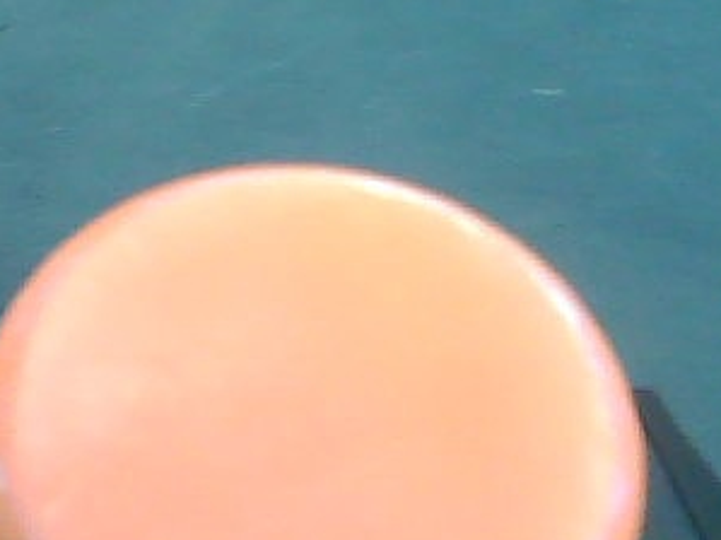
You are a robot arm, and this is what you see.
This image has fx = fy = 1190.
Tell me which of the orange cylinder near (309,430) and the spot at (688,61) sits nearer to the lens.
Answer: orange cylinder near (309,430)
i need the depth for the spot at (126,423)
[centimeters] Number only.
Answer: 8.3
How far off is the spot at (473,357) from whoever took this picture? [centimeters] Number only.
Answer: 8.9
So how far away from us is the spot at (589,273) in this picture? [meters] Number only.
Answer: 0.445
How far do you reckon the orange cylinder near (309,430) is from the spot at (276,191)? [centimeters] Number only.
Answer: 2.3
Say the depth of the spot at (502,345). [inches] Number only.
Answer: 3.5
